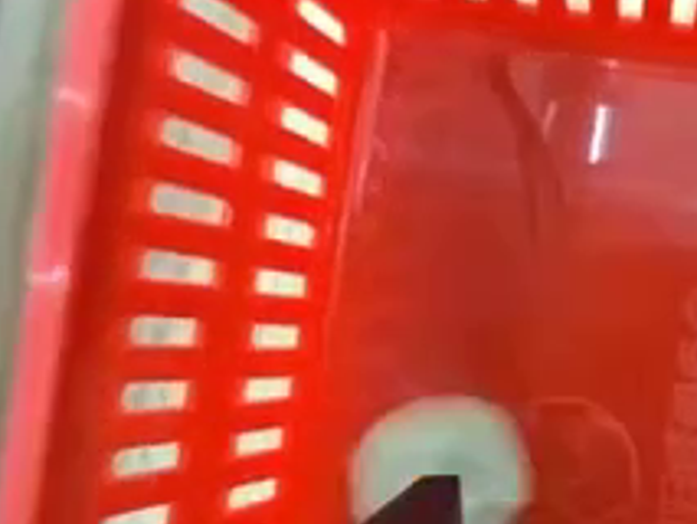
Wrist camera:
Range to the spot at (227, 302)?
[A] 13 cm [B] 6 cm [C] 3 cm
A
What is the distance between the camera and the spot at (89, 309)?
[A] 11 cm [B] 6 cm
A
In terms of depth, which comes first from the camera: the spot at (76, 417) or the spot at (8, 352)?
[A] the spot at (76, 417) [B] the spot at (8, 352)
A
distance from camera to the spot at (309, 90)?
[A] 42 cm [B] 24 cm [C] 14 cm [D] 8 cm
C
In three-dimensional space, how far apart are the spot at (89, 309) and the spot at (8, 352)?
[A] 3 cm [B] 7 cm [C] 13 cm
B
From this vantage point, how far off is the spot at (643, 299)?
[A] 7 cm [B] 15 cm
B
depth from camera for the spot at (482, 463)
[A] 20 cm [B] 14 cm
B
